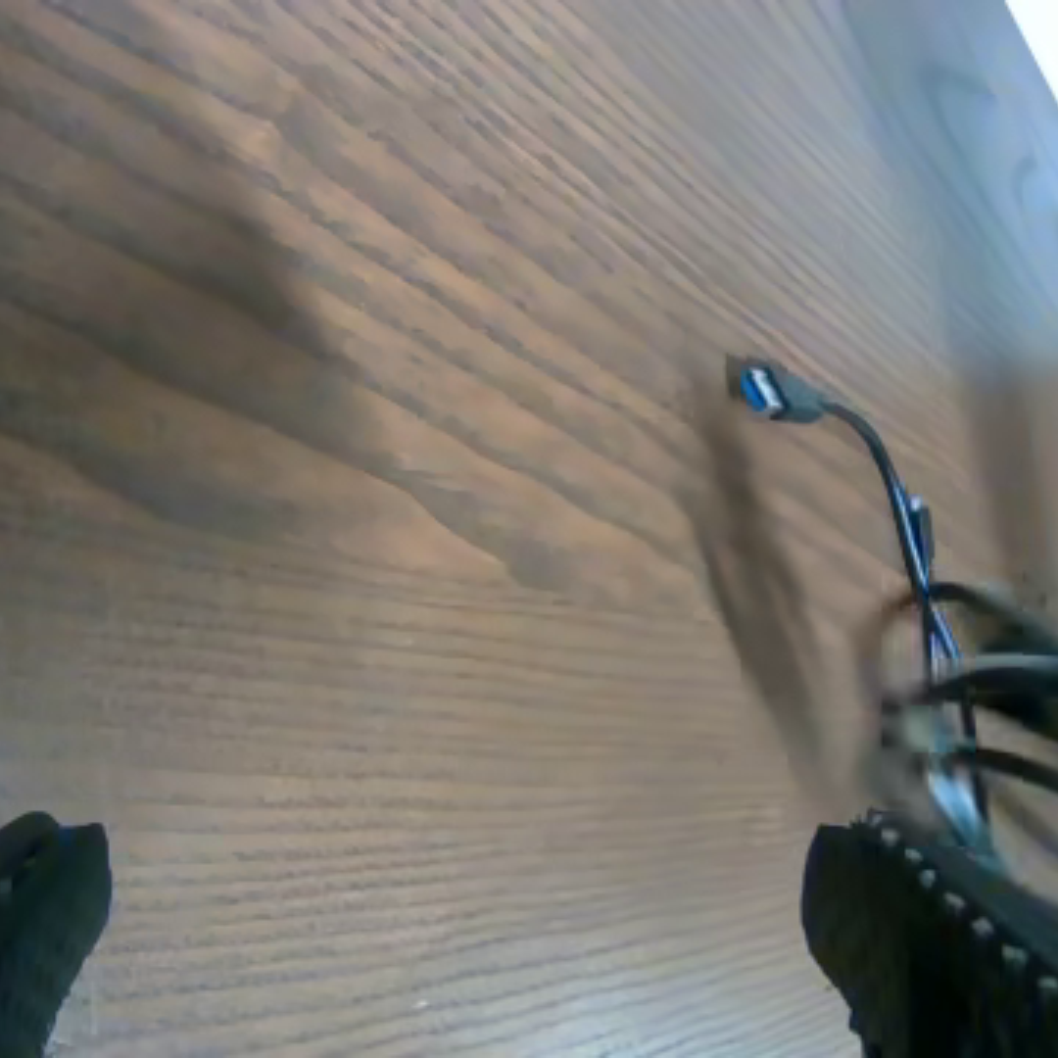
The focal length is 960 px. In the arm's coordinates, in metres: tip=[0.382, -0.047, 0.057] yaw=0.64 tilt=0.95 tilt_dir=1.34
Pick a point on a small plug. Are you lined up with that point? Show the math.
Small plug: at (783, 398)
Where the gripper would land if lowered vertically: (129, 782)
Offset right in the picture ≈ 0.209 m
Offset up in the picture ≈ 0.093 m
Picture right, in the arm's axes = (cos(yaw), sin(yaw)) = (cos(0.64), sin(0.64)) = (0.802, 0.597)
Picture up, in the arm's axes = (-sin(yaw), cos(yaw)) = (-0.597, 0.802)
Move = offset right · picture right + offset up · picture up = 0.209 · (0.802, 0.597) + 0.093 · (-0.597, 0.802) = (0.112, 0.199) m
Target = tip + move = (0.382, -0.047) + (0.112, 0.199) = (0.494, 0.152) m
Length of the move = √(0.112² + 0.199²) = 0.228 m
Lined up (within 0.02 m)? 0.228 ≥ 0.02, so no
